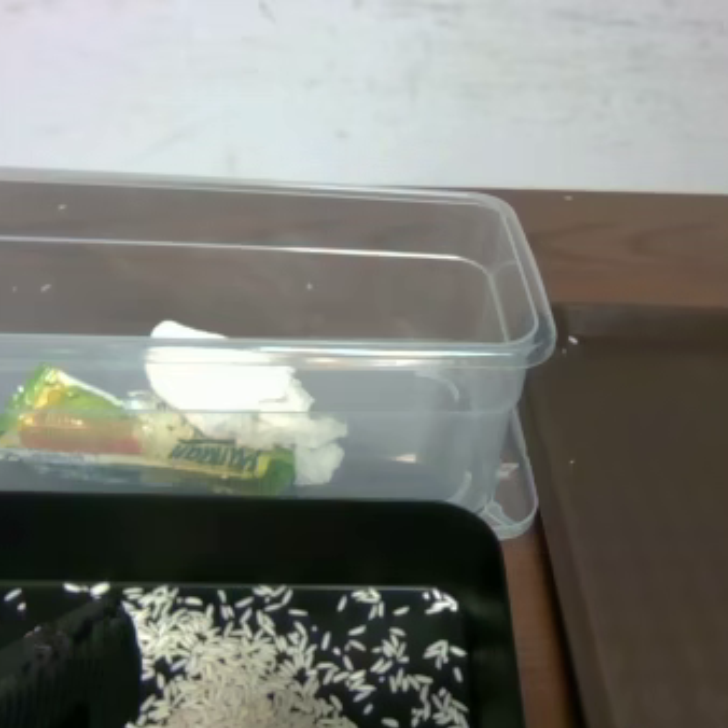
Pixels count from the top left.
### Please say if the snack wrapper is on the left or right of the tool.
left

### How much does the wrist need to advance for the fingertips to be even with the snack wrapper, in cm?
roughly 14.9 cm

